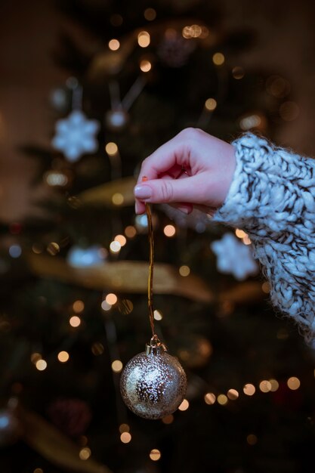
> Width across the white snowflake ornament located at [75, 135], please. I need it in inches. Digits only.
3.2
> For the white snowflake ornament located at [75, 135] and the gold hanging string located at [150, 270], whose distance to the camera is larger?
white snowflake ornament
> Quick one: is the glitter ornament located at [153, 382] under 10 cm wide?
yes
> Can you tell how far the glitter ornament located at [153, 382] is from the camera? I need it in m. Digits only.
0.784
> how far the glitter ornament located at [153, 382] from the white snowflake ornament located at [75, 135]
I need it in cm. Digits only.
75.2
